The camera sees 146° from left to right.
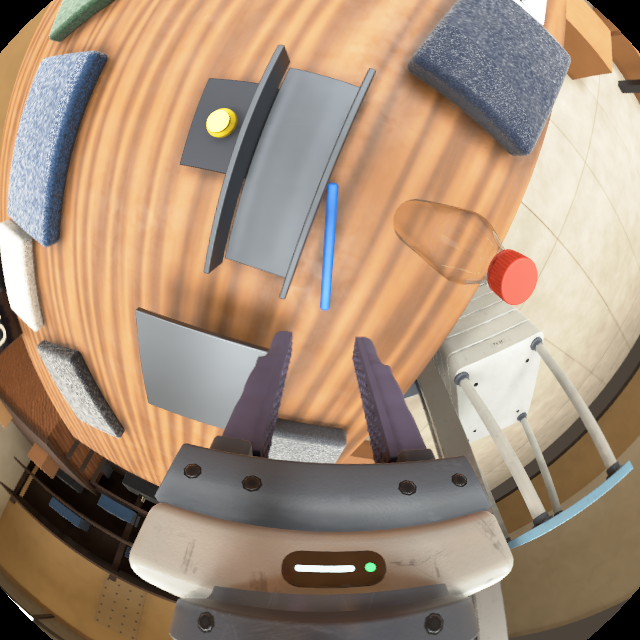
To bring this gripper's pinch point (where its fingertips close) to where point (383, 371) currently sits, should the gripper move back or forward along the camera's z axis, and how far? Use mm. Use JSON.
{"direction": "back", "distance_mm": 45}

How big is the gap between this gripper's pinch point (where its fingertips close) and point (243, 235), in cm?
22.2

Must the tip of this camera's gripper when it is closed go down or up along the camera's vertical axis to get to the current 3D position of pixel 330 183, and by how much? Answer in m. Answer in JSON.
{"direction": "up", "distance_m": 0.185}

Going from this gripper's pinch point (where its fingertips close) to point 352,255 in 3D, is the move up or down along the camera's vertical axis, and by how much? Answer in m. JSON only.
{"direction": "up", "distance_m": 0.106}

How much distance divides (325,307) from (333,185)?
0.170 m

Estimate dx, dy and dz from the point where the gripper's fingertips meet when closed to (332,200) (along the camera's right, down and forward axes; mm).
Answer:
(13, -165, 120)

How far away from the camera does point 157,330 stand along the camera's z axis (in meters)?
0.304

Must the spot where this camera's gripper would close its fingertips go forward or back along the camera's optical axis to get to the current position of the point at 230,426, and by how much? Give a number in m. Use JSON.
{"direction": "back", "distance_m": 0.090}

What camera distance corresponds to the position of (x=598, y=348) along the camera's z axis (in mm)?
1354

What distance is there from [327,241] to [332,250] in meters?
0.014

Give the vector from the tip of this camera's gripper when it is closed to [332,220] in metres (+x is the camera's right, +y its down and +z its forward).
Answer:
(0.014, -0.143, 0.132)

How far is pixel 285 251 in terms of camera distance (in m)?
0.324

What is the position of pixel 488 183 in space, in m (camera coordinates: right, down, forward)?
(0.241, -0.195, 0.266)

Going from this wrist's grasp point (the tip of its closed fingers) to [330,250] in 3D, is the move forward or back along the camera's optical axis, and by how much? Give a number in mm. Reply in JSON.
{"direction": "forward", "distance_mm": 153}

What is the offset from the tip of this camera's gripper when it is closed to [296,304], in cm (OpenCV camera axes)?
(-3.7, -4.0, 21.0)

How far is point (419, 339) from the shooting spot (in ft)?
1.315

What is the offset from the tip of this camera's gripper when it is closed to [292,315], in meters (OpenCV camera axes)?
(-0.045, -0.024, 0.220)

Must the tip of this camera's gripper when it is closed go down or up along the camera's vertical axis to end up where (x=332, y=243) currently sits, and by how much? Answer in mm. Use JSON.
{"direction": "up", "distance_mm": 116}

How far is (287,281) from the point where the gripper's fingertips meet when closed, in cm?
13.2
